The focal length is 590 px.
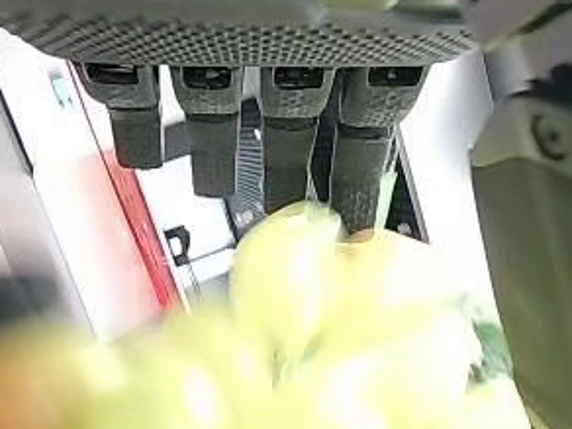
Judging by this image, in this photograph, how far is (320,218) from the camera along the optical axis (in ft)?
0.51

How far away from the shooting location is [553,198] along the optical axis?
0.215ft

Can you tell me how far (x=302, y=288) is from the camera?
12.4cm

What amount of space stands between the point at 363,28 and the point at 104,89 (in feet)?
0.24

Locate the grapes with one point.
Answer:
(328, 422)

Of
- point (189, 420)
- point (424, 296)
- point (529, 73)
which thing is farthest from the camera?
point (424, 296)

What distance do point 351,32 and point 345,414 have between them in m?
0.06

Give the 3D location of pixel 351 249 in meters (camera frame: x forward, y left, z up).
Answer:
(0.144, -0.015, -0.008)

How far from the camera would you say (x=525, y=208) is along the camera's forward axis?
0.230 ft

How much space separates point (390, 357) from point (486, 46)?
0.07 m

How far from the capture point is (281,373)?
0.337 feet

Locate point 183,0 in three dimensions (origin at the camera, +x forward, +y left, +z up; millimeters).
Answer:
(61, 11, 22)

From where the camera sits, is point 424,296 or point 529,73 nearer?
point 529,73

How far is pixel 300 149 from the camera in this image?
15.3 centimetres

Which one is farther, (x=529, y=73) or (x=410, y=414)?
(x=410, y=414)

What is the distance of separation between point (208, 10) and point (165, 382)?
5.7 centimetres

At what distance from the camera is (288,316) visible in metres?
0.12

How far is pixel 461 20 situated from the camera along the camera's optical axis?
0.08 metres
